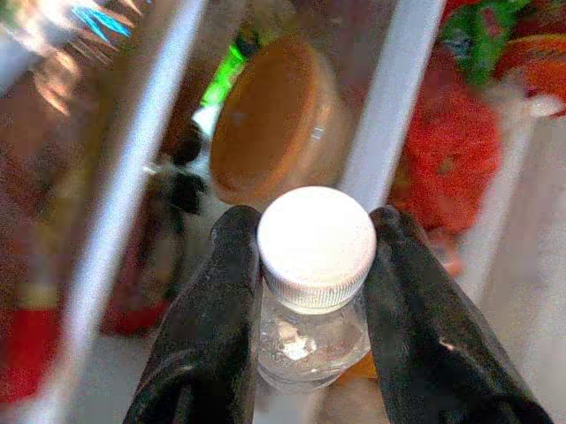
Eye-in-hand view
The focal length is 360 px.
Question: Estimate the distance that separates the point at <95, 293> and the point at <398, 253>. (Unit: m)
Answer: Best guess: 0.114 metres.

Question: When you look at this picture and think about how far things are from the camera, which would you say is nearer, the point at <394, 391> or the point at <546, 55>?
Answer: The point at <394, 391>.

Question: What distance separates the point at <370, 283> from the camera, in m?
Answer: The point at <370, 283> sits about 0.084 metres away.

